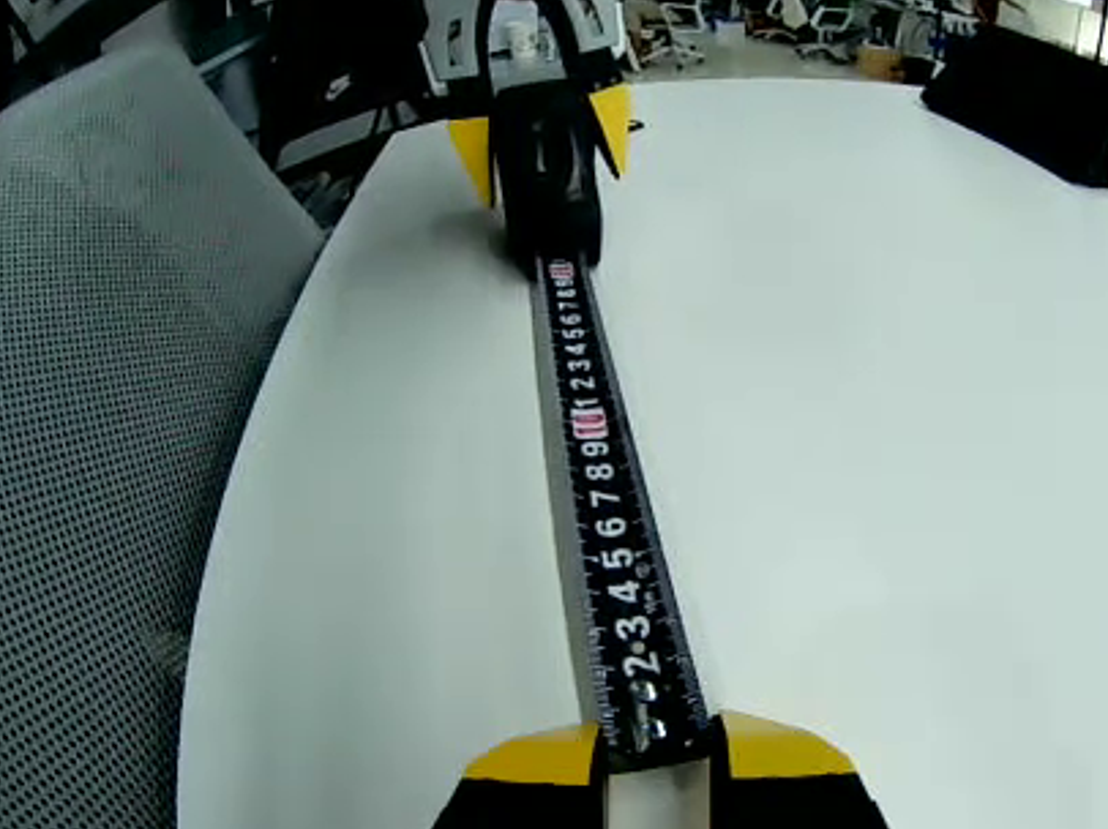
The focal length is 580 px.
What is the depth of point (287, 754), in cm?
12.1
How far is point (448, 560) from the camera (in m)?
0.164
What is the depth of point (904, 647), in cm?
13.7
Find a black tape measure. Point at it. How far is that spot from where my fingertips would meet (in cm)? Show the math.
Where the fingertips would meet: at (659, 716), depth ≈ 12.5 cm
Black tape measure: at (653, 715), depth ≈ 11.6 cm
Ahead = object depth - fingertip depth = 11.6 - 12.5 = -0.9 cm
Right of the fingertips ≈ -0.2 cm
Down from the fingertips ≈ -0.5 cm
Total distance = sqrt(ahead^2 + right^2 + down^2) = sqrt((-0.9)^2 + (-0.2)^2 + (-0.5)^2) = 1.0 cm
